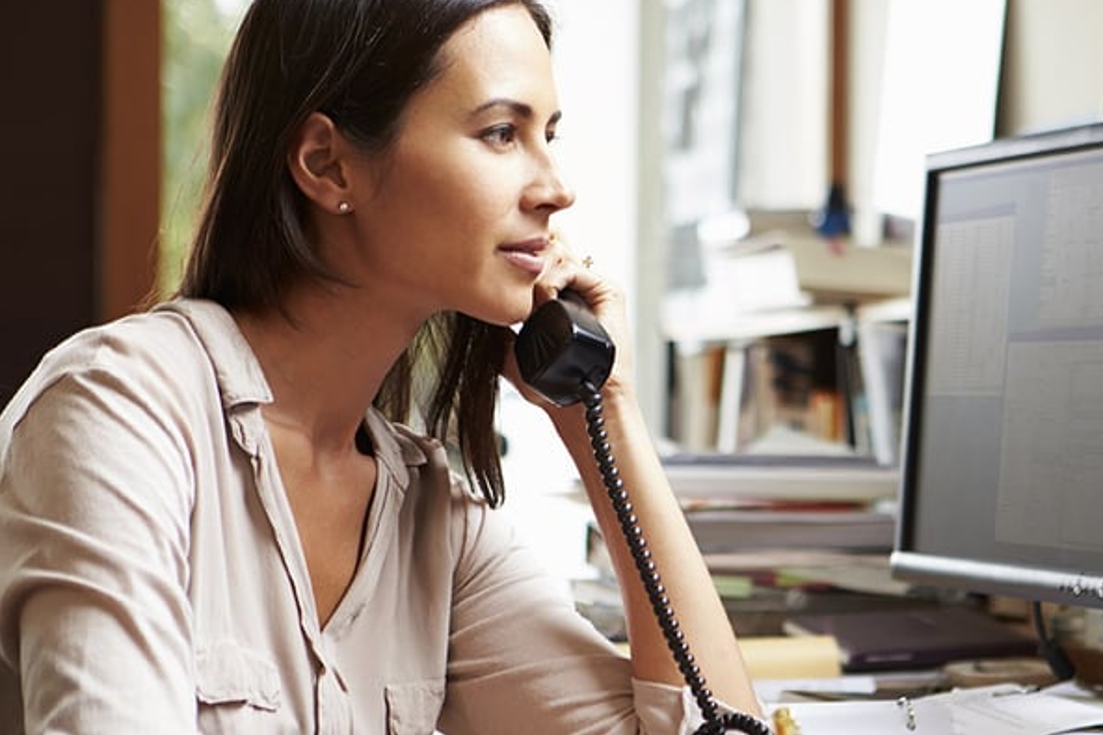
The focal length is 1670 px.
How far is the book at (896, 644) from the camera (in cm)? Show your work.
Edges: (786, 621), (1036, 649)
Real size ≈ 28.0 cm
Apparent size = √((1036 - 786)² + (649 - 621)²) = 252 px
Distance = focal length × real size / apparent size = 1670 × 28.0 / 252 = 185.6 cm
